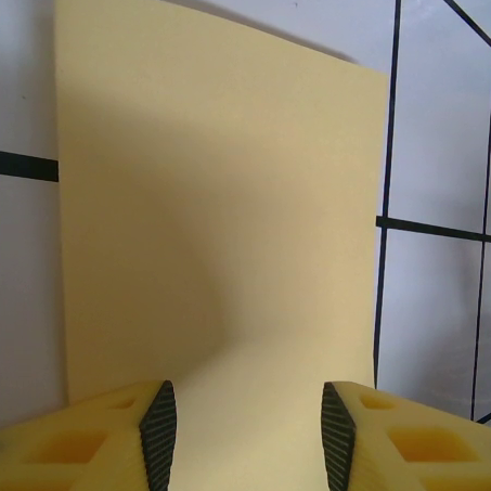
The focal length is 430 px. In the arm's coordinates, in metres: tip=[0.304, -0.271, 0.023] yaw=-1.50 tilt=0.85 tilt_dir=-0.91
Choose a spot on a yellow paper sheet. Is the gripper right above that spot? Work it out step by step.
Yellow paper sheet: at (220, 143)
Spot straight below the gripper: (203, 381)
Error right in the picture ≈ 0.004 m
Error up in the picture ≈ 0.059 m
Picture right, in the arm's axes = (cos(yaw), sin(yaw)) = (cos(-1.50), sin(-1.50)) = (0.071, -0.997)
Picture up, in the arm's axes = (-sin(yaw), cos(yaw)) = (0.997, 0.071)
Move = error right × picture right + error up × picture up = 0.004 × (0.071, -0.997) + 0.059 × (0.997, 0.071) = (0.059, 0.000) m
Target = tip + move = (0.304, -0.271) + (0.059, 0.000) = (0.363, -0.271) m
Length of the move = √(0.059² + 0.000²) = 0.059 m
Lined up (within 0.02 m)? 0.059 ≥ 0.02, so no
